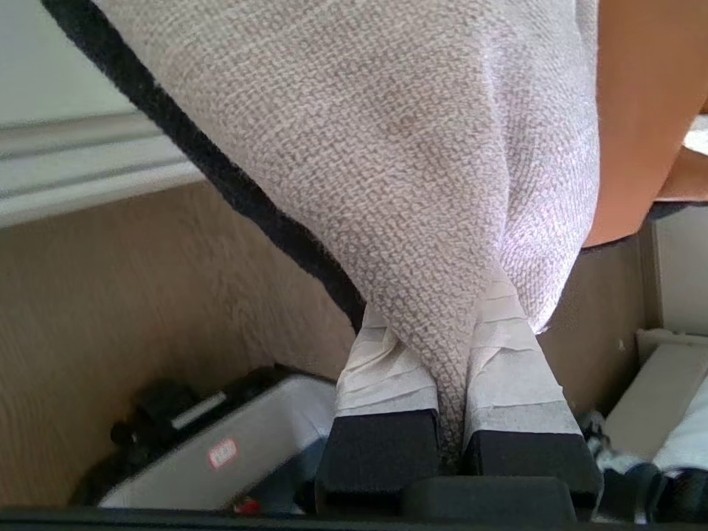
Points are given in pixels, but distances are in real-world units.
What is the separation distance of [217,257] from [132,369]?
0.701ft

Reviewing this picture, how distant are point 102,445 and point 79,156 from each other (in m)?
0.39

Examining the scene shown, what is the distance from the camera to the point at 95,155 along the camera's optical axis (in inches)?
25.38

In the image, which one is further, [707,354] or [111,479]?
[707,354]

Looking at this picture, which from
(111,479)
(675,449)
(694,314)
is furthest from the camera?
(694,314)

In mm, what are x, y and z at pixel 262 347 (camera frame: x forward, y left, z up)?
(868, 161, -146)

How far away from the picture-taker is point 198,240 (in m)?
0.80

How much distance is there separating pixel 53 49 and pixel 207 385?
509 millimetres

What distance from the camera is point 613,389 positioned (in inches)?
77.42

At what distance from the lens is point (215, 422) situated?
22.37 inches

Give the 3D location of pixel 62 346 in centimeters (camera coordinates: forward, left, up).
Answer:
(66.6, 38.6, -10.8)

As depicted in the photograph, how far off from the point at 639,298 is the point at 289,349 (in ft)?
6.36

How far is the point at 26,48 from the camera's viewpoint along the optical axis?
1.585 ft

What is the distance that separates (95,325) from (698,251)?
220.6 centimetres

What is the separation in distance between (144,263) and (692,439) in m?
1.81

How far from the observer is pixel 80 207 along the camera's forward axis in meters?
0.64

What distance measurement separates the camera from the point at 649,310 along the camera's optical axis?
7.043 feet

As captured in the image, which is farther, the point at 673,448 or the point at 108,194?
the point at 673,448

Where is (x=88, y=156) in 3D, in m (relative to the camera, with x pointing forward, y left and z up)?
(0.639, 0.336, 0.139)

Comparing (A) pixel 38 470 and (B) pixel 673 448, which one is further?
(B) pixel 673 448

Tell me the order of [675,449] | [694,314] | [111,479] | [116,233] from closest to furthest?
[111,479]
[116,233]
[675,449]
[694,314]

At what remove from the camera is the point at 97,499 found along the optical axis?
50.8cm

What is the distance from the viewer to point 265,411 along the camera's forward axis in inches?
23.59
